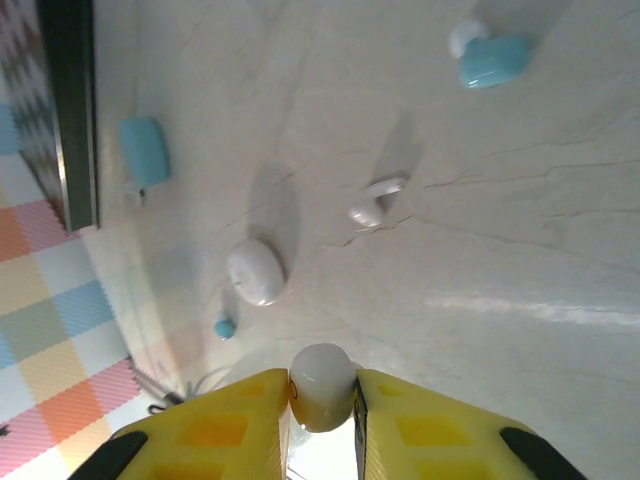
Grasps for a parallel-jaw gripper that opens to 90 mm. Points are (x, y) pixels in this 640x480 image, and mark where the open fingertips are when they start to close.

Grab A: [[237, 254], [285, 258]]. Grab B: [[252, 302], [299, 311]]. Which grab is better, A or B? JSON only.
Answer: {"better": "A", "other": "slips"}

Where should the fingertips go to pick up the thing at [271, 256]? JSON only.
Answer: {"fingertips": [[242, 225], [285, 313]]}

